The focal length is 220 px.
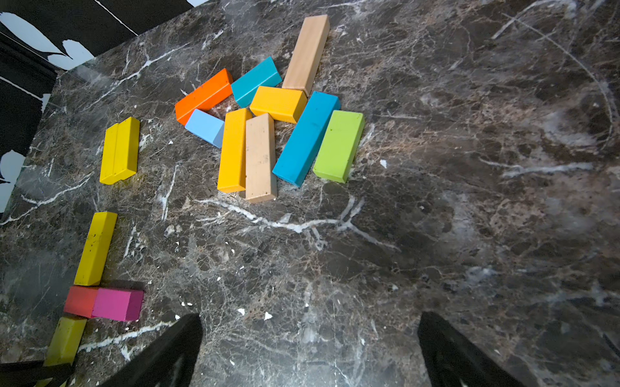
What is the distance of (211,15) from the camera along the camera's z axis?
360mm

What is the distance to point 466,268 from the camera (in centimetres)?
15.4

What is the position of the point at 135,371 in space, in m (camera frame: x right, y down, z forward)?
(-0.050, 0.047, 0.063)

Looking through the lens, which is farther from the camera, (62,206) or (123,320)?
(62,206)

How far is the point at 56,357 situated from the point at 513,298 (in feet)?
1.516

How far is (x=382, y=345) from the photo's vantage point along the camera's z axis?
16.0cm

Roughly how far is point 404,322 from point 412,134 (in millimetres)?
142

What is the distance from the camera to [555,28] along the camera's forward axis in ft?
0.569

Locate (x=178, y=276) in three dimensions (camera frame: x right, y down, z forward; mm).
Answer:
(-144, 82, 243)

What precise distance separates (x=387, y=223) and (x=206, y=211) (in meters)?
0.198

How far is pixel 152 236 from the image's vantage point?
0.274 meters

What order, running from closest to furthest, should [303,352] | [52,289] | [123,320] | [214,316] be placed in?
[303,352] → [214,316] → [123,320] → [52,289]

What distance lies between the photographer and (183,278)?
24.0 centimetres

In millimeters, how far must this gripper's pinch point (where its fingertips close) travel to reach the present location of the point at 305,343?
103

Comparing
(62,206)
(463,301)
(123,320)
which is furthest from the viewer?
(62,206)

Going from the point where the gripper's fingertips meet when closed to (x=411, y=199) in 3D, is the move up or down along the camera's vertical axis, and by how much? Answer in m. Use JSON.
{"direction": "up", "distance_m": 0.050}

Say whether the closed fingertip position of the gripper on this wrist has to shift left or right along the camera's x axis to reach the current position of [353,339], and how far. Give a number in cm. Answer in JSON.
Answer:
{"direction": "right", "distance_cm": 3.5}

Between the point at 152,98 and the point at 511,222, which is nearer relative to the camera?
the point at 511,222

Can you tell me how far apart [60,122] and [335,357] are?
676 mm

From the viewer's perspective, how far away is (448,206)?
0.168m

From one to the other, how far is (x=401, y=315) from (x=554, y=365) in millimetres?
84

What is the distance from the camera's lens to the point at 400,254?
0.561 feet

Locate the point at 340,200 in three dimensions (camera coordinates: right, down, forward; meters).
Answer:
(0.031, 0.002, 0.199)

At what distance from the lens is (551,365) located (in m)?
0.128

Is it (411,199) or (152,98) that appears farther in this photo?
(152,98)

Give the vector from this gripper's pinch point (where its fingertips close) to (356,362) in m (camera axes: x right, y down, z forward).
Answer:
(0.037, 0.064, 0.068)

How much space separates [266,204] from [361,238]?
10.1 centimetres
